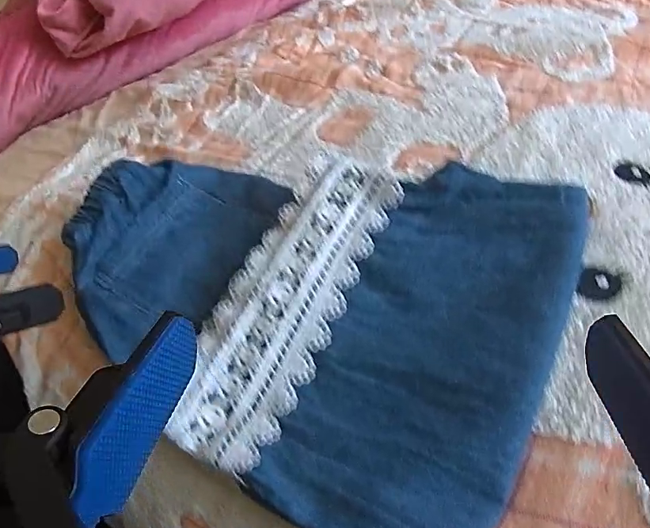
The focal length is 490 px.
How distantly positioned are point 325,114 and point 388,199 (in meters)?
0.180

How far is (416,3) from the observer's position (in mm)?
562

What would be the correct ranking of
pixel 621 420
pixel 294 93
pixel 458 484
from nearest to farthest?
pixel 621 420 < pixel 458 484 < pixel 294 93

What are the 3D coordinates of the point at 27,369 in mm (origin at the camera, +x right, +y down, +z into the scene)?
(-243, 94, 337)

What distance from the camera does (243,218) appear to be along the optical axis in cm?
33.6

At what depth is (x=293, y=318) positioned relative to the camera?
26.4 cm

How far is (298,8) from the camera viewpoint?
68.9 cm

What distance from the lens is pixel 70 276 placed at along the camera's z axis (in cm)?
37.6

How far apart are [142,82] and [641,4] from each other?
0.716 metres

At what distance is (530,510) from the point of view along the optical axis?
189 millimetres

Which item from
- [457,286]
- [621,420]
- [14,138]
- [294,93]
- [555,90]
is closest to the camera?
[621,420]

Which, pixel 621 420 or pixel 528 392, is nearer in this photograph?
pixel 621 420

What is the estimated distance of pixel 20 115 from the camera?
598 millimetres

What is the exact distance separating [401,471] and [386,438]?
18 mm

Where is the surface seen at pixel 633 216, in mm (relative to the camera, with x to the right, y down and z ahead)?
(198, -25, 268)

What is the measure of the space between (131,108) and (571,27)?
1.824ft

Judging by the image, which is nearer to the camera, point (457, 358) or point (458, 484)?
point (458, 484)

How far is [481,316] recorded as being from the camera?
0.239 m

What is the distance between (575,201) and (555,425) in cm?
13.1

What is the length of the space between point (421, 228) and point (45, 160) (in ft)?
1.693

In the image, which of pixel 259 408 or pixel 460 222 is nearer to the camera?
pixel 259 408

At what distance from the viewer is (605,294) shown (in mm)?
238

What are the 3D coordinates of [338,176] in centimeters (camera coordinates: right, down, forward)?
(0.8, -5.6, 30.5)
